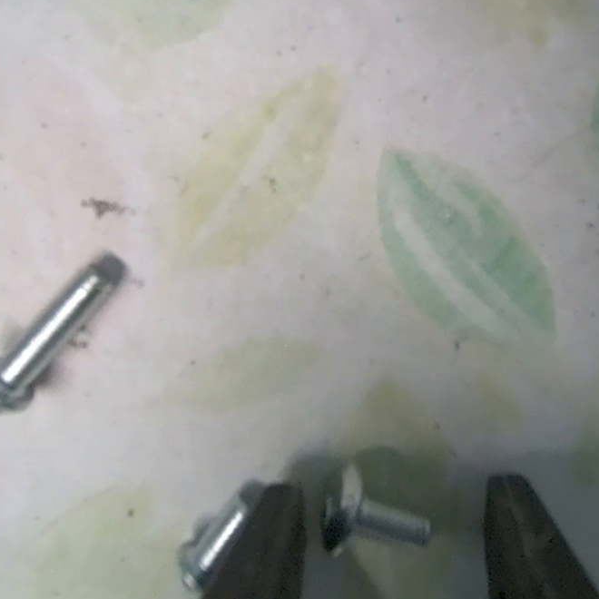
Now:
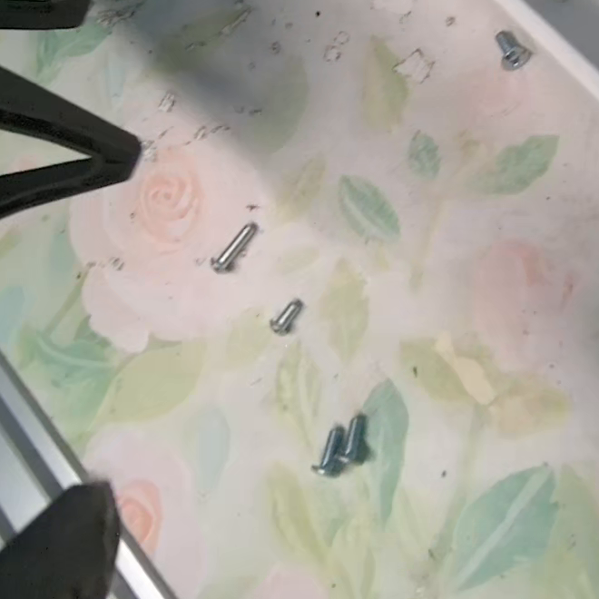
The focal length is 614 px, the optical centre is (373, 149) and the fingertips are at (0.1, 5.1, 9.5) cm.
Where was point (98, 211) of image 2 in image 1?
out of view
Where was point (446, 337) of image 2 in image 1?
out of view
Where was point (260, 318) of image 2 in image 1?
[141, 523]
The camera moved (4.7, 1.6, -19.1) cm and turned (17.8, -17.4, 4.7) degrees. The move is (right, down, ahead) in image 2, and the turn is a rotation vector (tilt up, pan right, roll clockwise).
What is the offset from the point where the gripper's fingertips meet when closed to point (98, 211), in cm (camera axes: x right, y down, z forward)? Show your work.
Same point in image 1: out of view, so can't triangulate
Depth by eye: about 31.9 cm
Right of the camera: about -14.3 cm
Down from the camera: about 3.0 cm
Offset = (right, down, depth) - fingertips = (-14.3, 3.0, 31.9) - (0.1, 5.1, 9.5) = (-14.4, -2.1, 22.4) cm
Between the fingers? no
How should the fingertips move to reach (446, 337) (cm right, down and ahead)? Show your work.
Same point in image 1: out of view, so can't triangulate
Depth by eye: about 24.7 cm
Right of the camera: about 2.9 cm
Down from the camera: about 7.0 cm
Offset = (right, down, depth) - fingertips = (2.9, 7.0, 24.7) - (0.1, 5.1, 9.5) = (2.8, 1.9, 15.2) cm
Between the fingers? no
